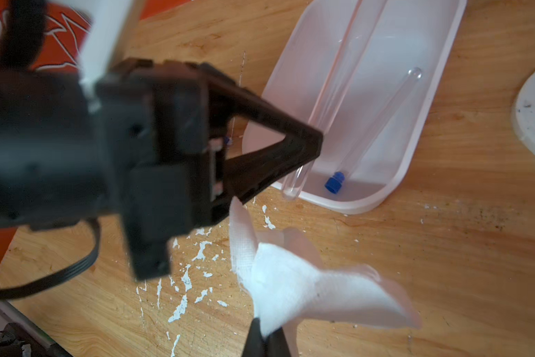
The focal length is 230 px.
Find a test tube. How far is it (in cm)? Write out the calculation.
Pixel: (348, 164)
Endpoints: (329, 191), (418, 68)
Apparent span = √((418 - 329)² + (191 - 68)²) = 152 px
Physical span ≈ 16.6 cm
Distance = focal length × physical span / apparent span = 230 × 16.6 / 152 = 25.1 cm
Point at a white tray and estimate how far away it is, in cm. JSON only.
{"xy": [417, 27], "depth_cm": 26.6}
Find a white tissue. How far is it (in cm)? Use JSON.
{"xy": [263, 253], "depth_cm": 8.9}
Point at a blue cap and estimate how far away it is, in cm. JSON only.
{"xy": [334, 182], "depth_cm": 25.6}
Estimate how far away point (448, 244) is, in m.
0.21
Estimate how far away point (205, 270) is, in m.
0.30
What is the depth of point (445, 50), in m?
0.20
